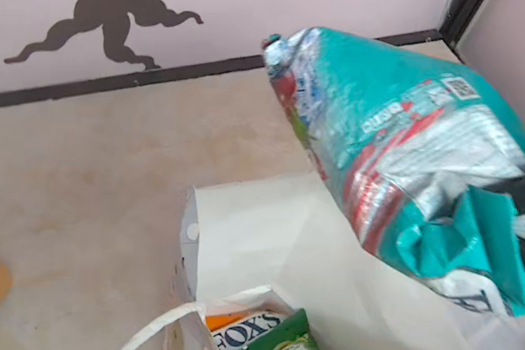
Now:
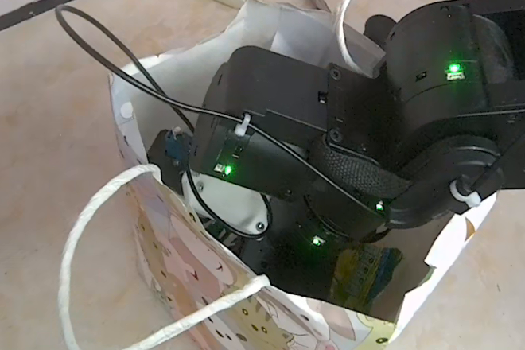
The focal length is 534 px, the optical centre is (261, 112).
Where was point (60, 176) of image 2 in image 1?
[113, 247]
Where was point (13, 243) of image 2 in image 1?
[52, 299]
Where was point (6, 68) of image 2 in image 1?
[99, 127]
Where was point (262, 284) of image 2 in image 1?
out of view
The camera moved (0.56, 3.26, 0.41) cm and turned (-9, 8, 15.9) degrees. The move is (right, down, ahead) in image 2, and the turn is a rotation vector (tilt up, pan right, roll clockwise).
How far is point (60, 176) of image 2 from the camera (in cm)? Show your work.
In image 1: (113, 247)
Lens distortion: small, but non-square pixels can throw off triangulation
Estimated depth ≈ 54.2 cm
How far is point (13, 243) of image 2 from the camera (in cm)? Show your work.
In image 1: (52, 299)
Lens distortion: small, but non-square pixels can throw off triangulation
Estimated depth ≈ 49.7 cm
